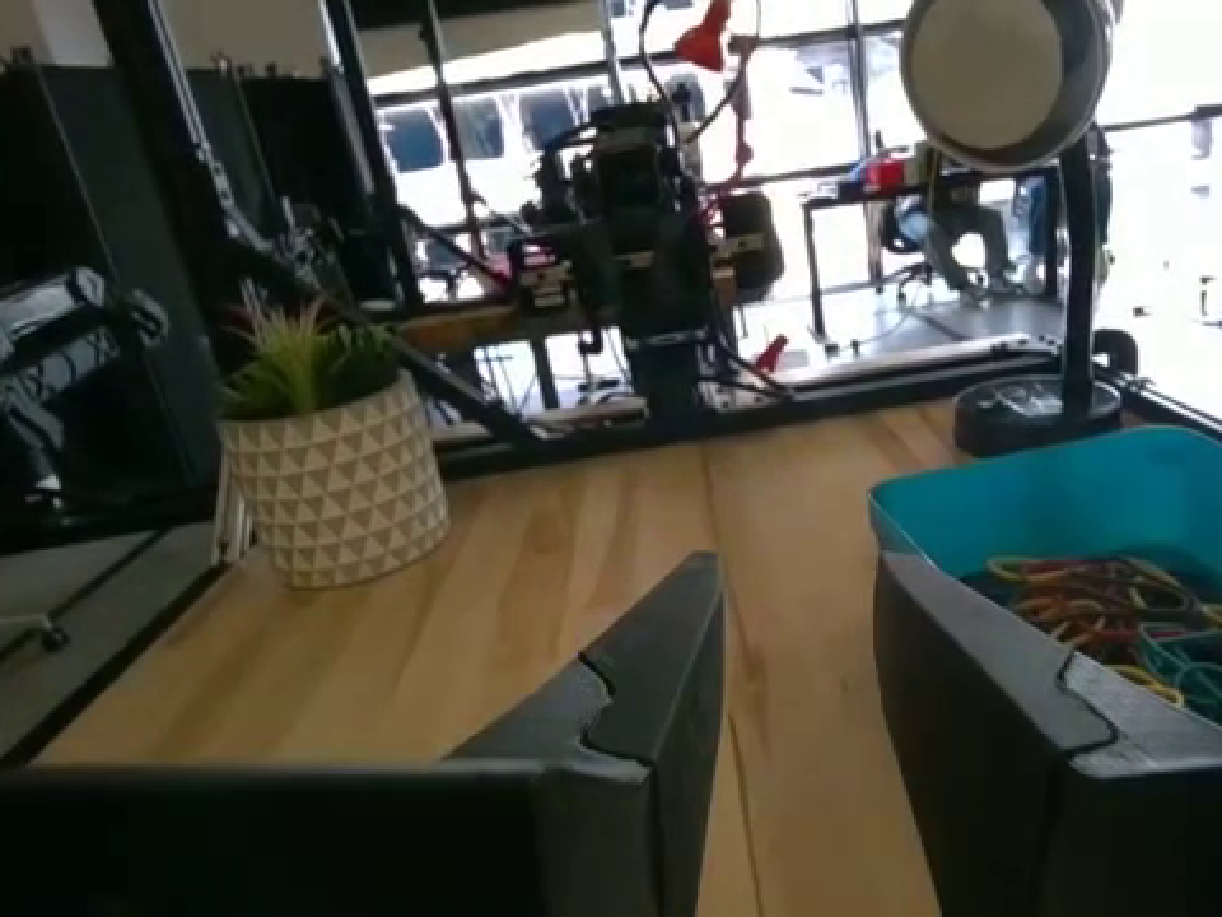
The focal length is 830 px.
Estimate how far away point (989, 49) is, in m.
0.48
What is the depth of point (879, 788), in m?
0.33
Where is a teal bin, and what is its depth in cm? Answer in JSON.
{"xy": [1154, 495], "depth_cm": 46.6}
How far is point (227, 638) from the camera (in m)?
0.53
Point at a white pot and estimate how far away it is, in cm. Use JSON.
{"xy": [334, 469], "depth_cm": 54.8}
